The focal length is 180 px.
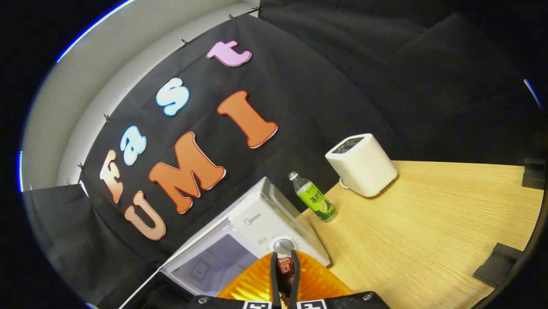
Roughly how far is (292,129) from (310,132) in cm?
9.4

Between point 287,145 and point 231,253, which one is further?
point 287,145

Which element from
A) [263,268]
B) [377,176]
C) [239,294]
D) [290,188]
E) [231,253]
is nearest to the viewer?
[239,294]

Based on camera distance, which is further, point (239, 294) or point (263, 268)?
point (263, 268)

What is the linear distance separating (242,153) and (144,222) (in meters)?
0.82

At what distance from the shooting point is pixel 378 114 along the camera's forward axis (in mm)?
864

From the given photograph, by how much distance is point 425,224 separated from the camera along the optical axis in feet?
0.69

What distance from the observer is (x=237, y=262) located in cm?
54.7

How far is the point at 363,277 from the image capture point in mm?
211

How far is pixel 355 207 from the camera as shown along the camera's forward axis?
46.6 centimetres

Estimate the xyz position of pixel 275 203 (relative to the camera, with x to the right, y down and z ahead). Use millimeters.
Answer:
(2, 115, 356)

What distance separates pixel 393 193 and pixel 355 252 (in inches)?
8.05

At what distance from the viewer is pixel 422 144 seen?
677mm

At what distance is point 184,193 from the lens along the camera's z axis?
83.5cm

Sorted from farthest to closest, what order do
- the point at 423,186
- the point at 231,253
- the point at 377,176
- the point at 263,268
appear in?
the point at 231,253, the point at 377,176, the point at 423,186, the point at 263,268

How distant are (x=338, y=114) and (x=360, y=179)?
56.1 centimetres

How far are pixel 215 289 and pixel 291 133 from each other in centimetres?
83.0

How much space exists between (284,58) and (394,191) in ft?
3.08

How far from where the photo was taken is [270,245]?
0.31 m

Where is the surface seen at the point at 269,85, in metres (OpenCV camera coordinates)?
(-0.027, -0.424, 0.897)

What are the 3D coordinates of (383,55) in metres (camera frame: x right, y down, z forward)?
(0.464, -0.515, 0.562)

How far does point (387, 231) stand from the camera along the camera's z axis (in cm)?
28.0

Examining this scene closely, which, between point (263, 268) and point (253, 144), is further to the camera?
point (253, 144)
